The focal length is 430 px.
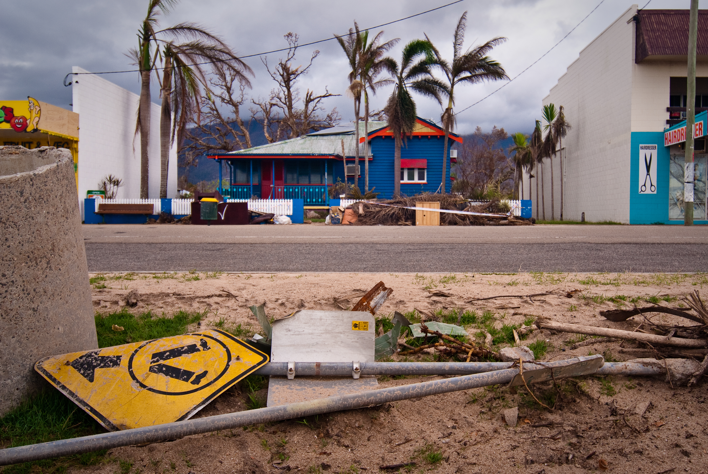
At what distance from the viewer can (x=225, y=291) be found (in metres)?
3.97

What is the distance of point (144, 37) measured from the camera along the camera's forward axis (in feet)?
68.3

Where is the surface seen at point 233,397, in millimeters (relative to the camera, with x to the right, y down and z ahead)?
(-642, 859, 2320)

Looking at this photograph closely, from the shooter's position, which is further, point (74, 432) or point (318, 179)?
point (318, 179)

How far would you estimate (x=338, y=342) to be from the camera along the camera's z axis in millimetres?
2623

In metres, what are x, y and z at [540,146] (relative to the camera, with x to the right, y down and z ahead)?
(11.74, -5.69, 27.28)

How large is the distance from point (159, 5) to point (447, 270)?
70.2 ft

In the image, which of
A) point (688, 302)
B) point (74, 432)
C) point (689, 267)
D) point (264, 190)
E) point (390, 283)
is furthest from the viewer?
point (264, 190)

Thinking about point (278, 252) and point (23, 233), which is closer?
point (23, 233)

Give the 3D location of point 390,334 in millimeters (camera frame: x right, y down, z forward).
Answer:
(235, 628, 2785)

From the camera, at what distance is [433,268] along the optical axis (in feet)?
18.5

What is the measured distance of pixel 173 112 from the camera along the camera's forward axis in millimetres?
22484

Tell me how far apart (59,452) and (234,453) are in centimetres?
67

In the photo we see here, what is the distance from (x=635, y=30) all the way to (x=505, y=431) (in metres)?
22.7

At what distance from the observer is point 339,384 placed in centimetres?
235

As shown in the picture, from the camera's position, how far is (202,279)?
4574mm

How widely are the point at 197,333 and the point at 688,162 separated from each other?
1872 cm

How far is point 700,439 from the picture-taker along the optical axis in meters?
1.90

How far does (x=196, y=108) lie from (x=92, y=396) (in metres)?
21.8

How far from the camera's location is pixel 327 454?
1.91 m

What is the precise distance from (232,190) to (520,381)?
25.2 meters

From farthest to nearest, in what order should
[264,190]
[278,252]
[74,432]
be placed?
[264,190]
[278,252]
[74,432]

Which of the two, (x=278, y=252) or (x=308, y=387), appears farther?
(x=278, y=252)
